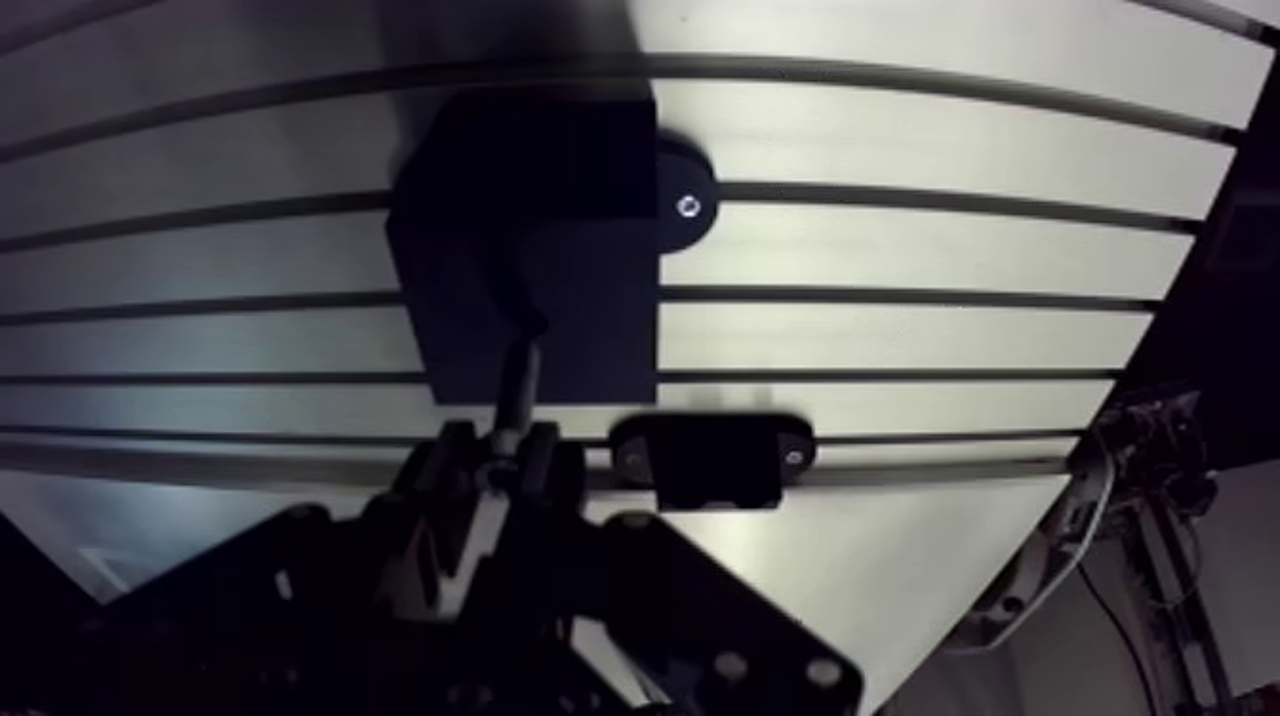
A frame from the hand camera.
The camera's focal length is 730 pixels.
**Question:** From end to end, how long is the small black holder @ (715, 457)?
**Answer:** 10.2 centimeters

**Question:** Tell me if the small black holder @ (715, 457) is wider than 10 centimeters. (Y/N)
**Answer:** N

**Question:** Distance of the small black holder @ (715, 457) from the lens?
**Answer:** 35.2 centimeters

